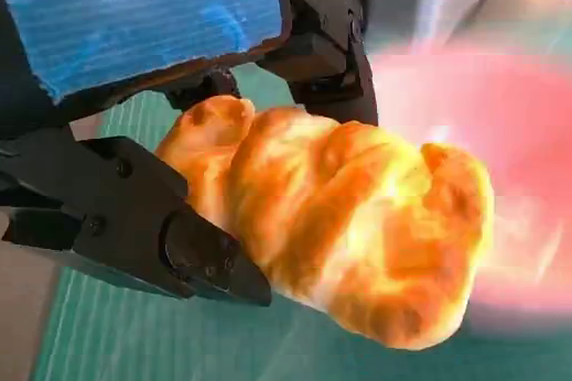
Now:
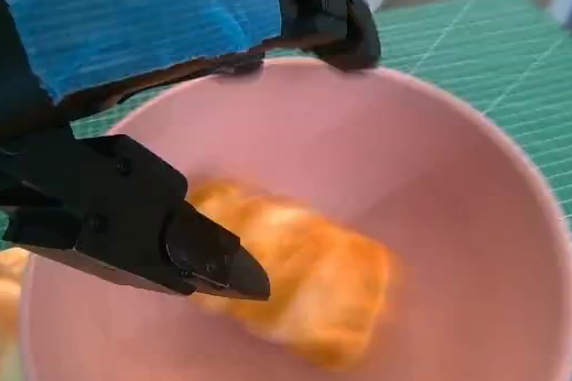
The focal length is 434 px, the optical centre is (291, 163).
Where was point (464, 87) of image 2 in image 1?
hidden
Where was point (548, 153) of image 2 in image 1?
out of view
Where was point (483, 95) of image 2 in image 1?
out of view
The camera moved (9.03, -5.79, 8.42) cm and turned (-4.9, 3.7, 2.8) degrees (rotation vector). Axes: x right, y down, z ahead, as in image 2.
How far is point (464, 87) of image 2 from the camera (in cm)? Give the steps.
In image 1: hidden, so can't triangulate
Depth by eye ≈ 35.9 cm
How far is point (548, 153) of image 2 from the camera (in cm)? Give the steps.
In image 1: out of view, so can't triangulate
Depth by eye ≈ 30.8 cm
